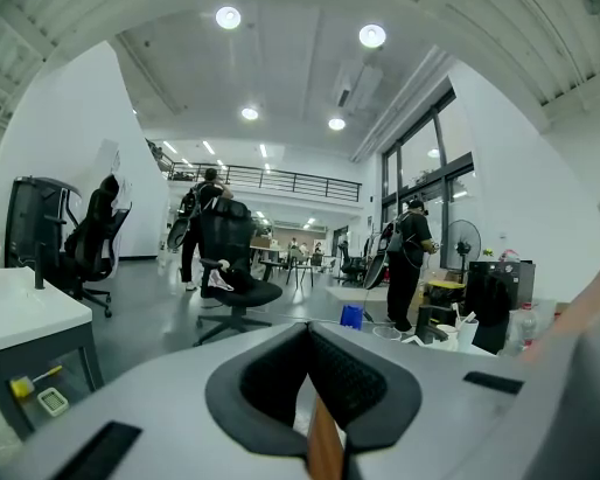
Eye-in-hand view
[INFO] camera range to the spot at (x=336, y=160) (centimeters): 693.8
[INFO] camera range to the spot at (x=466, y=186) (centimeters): 250.9
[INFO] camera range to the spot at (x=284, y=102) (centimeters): 531.3
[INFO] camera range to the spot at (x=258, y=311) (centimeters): 199.8
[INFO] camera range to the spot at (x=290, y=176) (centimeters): 675.0
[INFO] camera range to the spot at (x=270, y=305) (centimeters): 228.7
